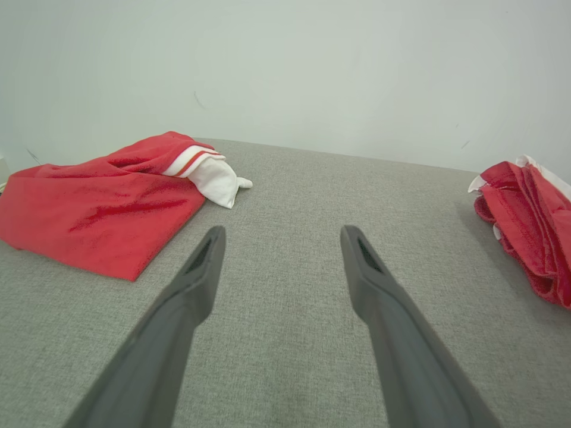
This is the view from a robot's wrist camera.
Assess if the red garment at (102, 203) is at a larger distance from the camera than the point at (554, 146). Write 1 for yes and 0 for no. 0
